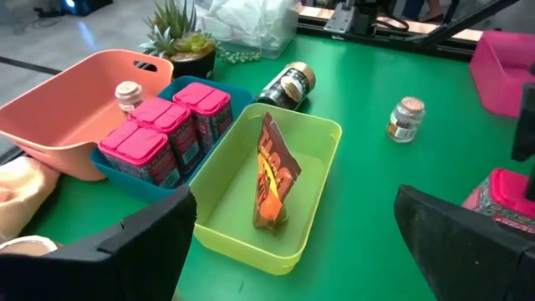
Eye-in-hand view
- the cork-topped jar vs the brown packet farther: the cork-topped jar
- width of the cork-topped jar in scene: 1.7 in
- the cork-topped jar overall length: 2.7 in
